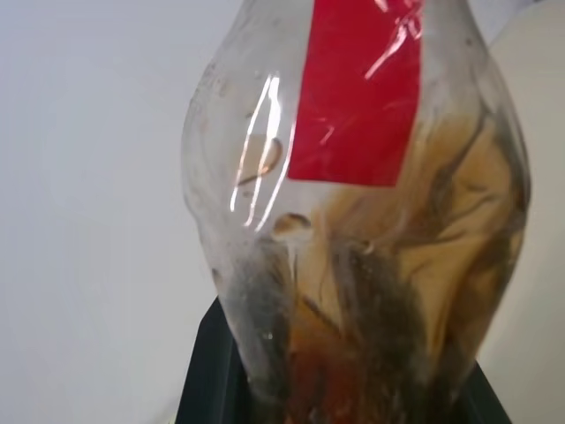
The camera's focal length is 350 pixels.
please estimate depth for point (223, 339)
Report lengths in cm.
6.7 cm
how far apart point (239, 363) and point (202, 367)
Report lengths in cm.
0.9 cm
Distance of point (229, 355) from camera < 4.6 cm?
No
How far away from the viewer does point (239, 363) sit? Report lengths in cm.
6.3 cm
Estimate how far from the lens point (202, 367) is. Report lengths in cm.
6.7 cm
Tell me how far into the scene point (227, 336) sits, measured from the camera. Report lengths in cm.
6.6 cm
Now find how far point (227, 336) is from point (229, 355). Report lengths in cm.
0.4 cm
